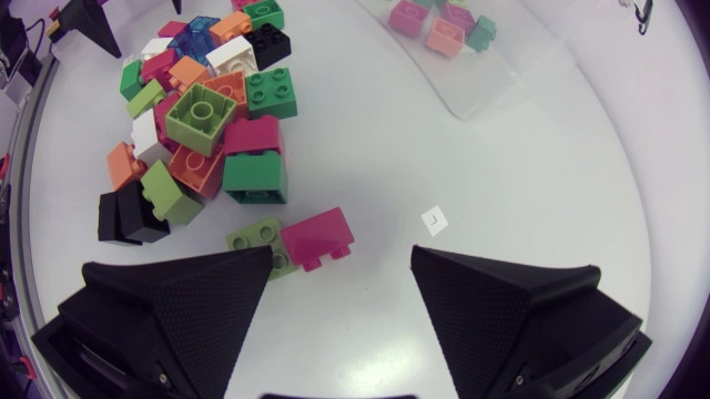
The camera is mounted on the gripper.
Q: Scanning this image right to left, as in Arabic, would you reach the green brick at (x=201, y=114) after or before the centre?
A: After
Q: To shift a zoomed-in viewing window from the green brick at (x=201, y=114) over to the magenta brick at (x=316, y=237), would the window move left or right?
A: Right
